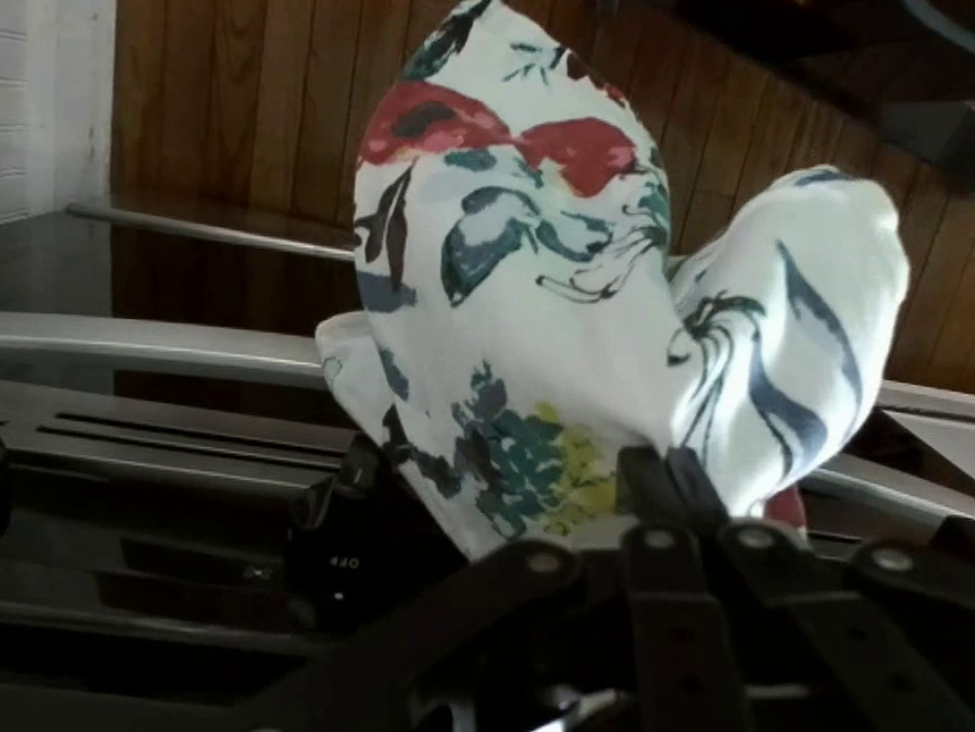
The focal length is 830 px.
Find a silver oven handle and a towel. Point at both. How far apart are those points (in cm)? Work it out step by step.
Silver oven handle: at (51, 334), depth: about 36.2 cm
Towel: at (516, 299), depth: about 17.0 cm
Gap across the image: about 20.1 cm
Depth gap = 36.2 - 17.0 = 19.2 cm
Distance = sqrt(gap across the image^2 + depth gap^2) = sqrt(20.1^2 + 19.2^2) = 27.8 cm
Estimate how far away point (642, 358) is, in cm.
16.4
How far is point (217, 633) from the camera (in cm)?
25.1
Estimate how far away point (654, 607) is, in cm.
10.2
